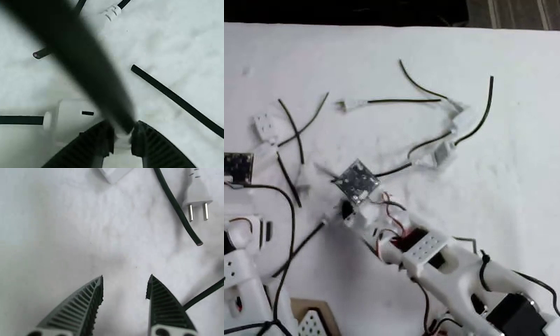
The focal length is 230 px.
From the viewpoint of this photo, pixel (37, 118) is 6.2 inches away.
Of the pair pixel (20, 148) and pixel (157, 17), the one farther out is pixel (157, 17).
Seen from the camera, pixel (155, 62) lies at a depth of 7.0 inches.
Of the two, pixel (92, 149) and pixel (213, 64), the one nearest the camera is pixel (92, 149).
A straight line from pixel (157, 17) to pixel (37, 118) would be 4.8 inches long.
